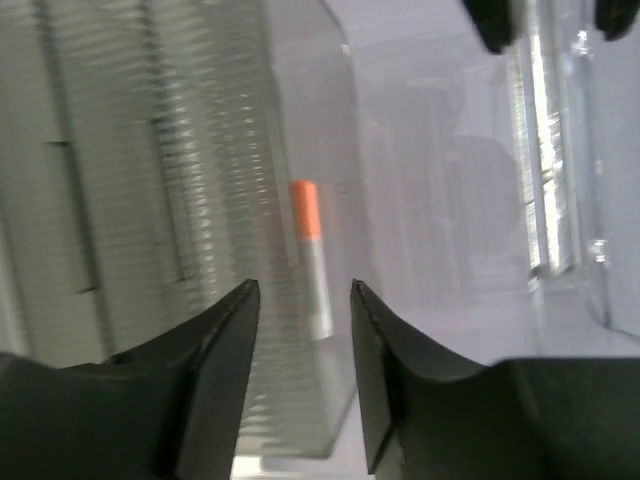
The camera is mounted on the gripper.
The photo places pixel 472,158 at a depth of 32.2cm.
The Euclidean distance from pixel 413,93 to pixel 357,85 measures 4.6cm.
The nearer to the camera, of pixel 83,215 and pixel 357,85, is pixel 83,215.
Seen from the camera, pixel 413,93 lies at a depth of 31.9cm.
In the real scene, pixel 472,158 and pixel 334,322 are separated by 17.6cm, point to point.
